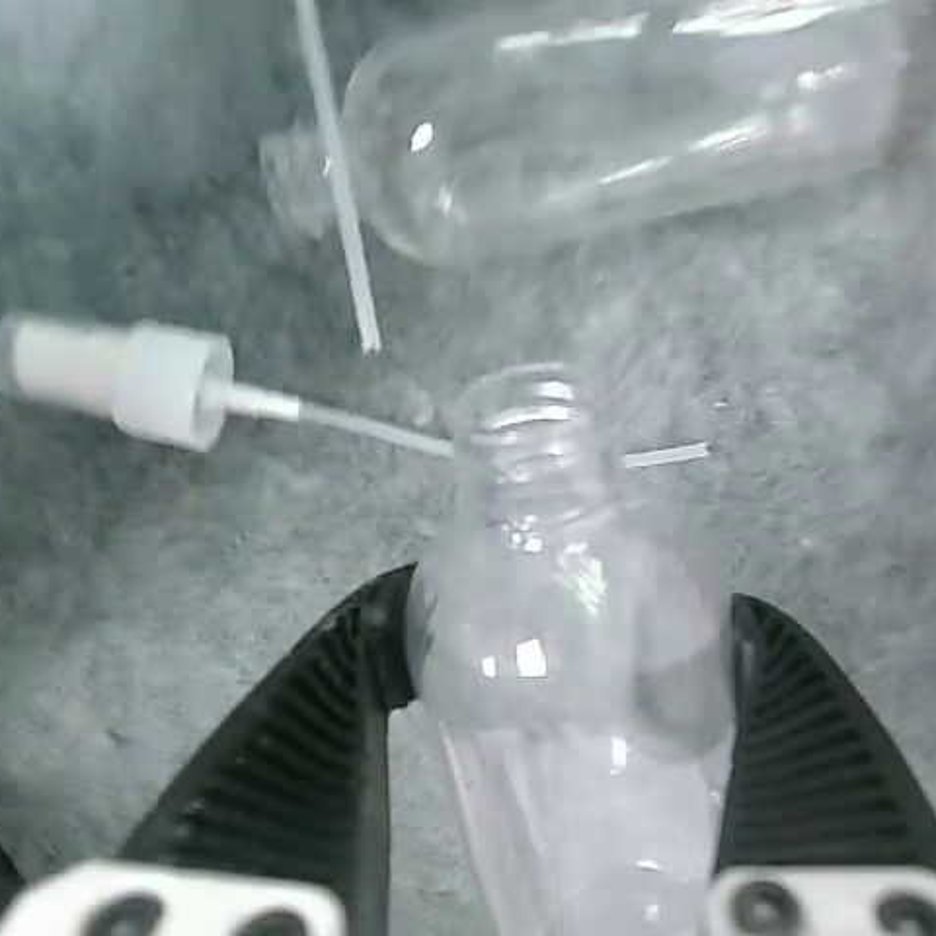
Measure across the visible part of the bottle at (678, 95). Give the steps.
Physical size ≈ 12.2 cm
Edge pixels: (349, 165), (905, 48)
Size in the image = √((905 - 349)² + (165 - 48)²) = 568 px
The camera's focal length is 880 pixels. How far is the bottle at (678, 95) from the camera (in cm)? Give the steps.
Distance = focal length × physical size / size in the image = 880 × 12.2 / 568 = 18.9 cm
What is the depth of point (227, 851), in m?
0.082
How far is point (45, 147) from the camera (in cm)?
18.3
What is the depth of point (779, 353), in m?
0.204
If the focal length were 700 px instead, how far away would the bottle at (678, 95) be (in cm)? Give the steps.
Distance = focal length × physical size / size in the image = 700 × 12.2 / 568 = 15.0 cm
